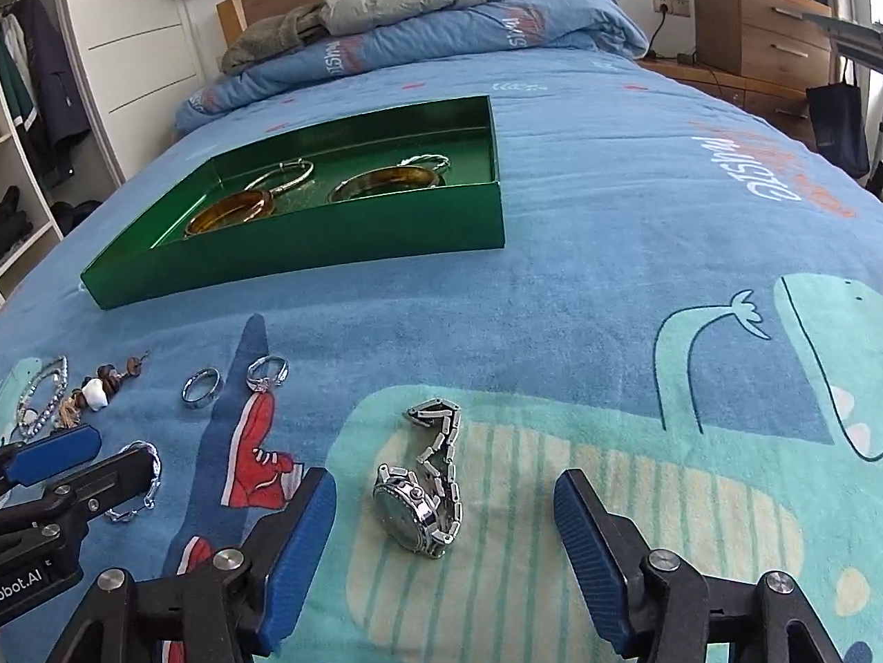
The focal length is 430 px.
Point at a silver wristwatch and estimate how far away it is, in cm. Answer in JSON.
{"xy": [420, 520], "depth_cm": 10.8}
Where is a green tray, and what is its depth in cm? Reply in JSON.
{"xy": [151, 258], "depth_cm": 21.4}
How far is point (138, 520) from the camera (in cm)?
12.7
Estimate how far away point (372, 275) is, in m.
0.199
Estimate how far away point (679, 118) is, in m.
0.350
